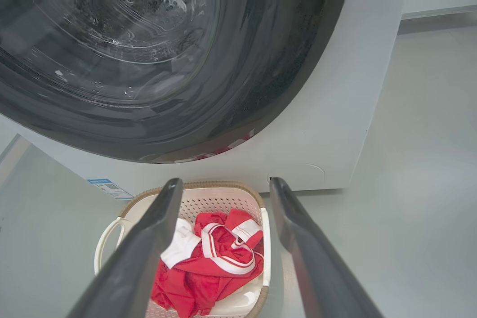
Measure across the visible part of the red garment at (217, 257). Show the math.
Real size ~ 21.0 cm
Endpoints: (175, 309), (251, 217)
Size in the image = sqrt((251 - 175)**2 + (309 - 217)**2) = 119 px
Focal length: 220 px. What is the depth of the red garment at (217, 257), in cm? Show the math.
Depth = focal length * real size / size in the image = 220 * 21.0 / 119 = 38.8 cm
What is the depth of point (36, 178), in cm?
86.9
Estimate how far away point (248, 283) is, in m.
0.38
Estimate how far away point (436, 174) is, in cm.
45.9
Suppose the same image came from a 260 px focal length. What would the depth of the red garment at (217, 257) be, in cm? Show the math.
Depth = focal length * real size / size in the image = 260 * 21.0 / 119 = 45.9 cm
